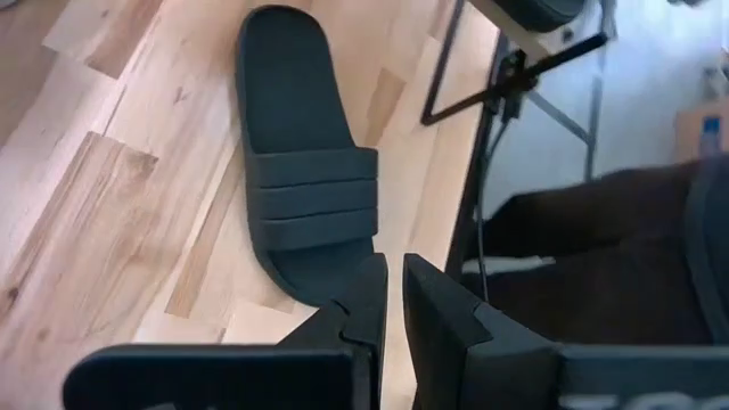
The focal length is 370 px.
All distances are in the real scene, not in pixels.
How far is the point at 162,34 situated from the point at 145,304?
0.662 ft

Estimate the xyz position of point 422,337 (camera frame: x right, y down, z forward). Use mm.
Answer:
(12, 29, 82)

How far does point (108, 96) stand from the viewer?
0.855 ft

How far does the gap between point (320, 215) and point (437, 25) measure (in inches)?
11.12

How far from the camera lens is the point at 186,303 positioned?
27.9 centimetres

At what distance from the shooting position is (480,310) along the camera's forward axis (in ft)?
0.23

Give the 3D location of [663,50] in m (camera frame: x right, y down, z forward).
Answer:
(1.882, -1.000, 2.315)

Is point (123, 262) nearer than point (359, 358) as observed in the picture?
No

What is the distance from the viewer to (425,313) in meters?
0.08

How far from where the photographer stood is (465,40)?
44.3cm

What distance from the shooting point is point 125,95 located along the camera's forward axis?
0.871ft

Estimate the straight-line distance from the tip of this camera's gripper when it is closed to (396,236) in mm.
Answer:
254

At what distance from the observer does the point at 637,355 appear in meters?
0.04

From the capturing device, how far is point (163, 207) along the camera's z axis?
0.28m

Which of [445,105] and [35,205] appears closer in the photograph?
[35,205]

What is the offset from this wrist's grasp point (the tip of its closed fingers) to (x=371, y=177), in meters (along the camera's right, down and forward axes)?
(-0.006, -0.045, 0.193)

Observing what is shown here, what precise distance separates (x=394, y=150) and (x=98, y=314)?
0.28 metres

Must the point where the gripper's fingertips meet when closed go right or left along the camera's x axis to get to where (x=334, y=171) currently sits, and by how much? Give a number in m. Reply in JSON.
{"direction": "left", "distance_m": 0.036}

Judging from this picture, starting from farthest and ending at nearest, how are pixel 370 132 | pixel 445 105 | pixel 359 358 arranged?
pixel 445 105, pixel 370 132, pixel 359 358

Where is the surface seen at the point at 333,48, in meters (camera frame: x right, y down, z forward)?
(-0.032, -0.152, 0.349)

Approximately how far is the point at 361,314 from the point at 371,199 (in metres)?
0.24

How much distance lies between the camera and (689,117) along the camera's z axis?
2.14m

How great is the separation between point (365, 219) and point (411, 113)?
0.487 ft

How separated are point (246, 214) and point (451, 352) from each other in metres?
0.27

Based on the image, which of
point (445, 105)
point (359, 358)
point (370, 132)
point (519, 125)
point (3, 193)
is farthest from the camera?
point (519, 125)

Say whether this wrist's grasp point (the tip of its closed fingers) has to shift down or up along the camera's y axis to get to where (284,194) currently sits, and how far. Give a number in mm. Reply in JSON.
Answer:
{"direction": "up", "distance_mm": 29}

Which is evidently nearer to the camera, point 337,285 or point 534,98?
point 337,285
